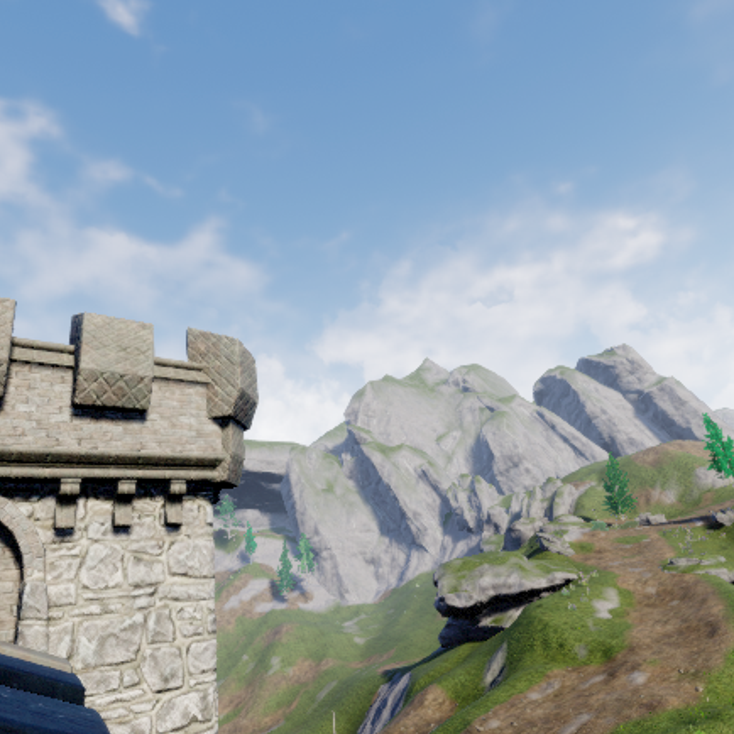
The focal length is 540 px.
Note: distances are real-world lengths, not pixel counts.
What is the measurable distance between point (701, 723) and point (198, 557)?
25260 mm

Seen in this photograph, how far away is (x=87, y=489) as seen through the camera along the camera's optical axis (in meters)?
10.1

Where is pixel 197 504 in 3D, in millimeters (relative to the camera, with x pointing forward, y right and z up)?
(11331, -3621, -2914)

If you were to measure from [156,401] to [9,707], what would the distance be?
343 inches

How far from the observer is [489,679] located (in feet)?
135

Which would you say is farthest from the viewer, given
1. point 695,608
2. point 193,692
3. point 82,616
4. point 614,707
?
point 695,608

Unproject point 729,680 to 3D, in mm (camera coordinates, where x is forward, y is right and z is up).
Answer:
(29004, 18525, -16125)

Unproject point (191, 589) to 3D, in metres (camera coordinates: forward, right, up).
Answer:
(10.67, -3.50, -4.41)

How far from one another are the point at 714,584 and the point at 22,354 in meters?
48.1

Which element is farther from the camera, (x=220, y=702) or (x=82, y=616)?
(x=220, y=702)

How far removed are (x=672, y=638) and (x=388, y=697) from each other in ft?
99.3

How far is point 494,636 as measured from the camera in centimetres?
4765

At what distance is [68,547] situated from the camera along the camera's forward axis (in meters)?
9.57

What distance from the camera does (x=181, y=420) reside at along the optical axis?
444 inches

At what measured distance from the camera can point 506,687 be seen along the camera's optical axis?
35.4 meters

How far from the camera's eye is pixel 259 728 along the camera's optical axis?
225 ft

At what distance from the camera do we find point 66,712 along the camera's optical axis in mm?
3207

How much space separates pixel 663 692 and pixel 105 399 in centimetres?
3190

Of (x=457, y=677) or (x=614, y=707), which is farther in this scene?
(x=457, y=677)

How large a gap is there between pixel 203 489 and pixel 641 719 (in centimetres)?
2658

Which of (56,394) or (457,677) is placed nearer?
(56,394)

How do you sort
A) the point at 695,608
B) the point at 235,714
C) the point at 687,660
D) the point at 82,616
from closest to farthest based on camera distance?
the point at 82,616 → the point at 687,660 → the point at 695,608 → the point at 235,714

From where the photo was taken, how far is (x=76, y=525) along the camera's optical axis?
978 cm
